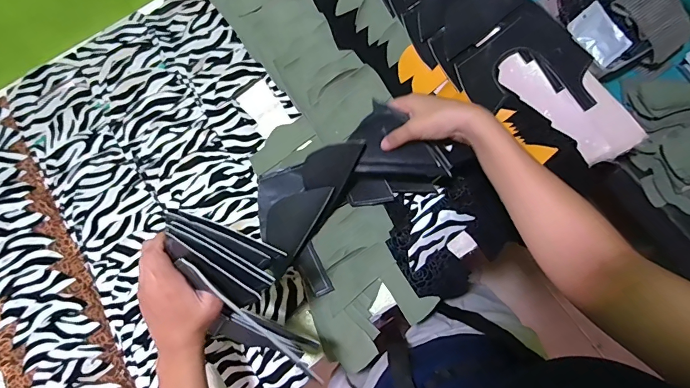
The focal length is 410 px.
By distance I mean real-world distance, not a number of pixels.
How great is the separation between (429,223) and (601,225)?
0.740 feet

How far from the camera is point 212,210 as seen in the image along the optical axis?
1.890ft

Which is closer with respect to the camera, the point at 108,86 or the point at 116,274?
the point at 116,274

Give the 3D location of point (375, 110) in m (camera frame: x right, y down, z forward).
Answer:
(0.038, -0.103, 0.507)

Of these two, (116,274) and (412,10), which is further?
(412,10)

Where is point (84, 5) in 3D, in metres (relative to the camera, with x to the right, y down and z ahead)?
(-0.389, -0.282, 0.614)

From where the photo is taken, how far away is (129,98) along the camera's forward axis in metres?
0.617

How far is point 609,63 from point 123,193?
811mm

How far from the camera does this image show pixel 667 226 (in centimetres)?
70.3

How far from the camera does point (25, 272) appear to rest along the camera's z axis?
57.0 centimetres

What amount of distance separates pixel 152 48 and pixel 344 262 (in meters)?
0.445

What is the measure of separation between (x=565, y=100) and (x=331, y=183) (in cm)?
37.0

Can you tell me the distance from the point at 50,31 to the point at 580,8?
868 mm

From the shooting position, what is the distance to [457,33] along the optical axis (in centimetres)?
62.5

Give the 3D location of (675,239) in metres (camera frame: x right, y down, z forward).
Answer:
(0.565, 0.077, 0.702)

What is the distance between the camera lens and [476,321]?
1.706 feet

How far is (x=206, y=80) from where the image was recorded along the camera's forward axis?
2.040ft

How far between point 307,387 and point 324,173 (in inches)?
36.48

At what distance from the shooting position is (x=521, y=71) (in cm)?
62.4

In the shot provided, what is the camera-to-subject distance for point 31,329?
0.553 meters
